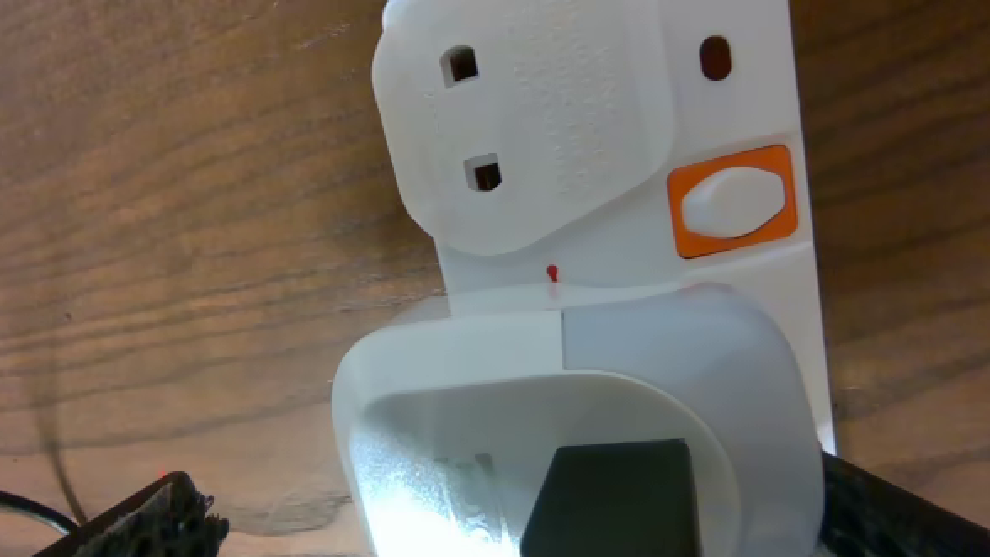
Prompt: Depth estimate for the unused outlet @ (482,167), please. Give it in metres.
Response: 0.099 m

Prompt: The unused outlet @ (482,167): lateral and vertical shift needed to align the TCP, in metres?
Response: 0.005 m to the right, 0.052 m up

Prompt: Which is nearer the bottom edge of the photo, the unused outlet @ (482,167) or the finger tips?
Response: the finger tips

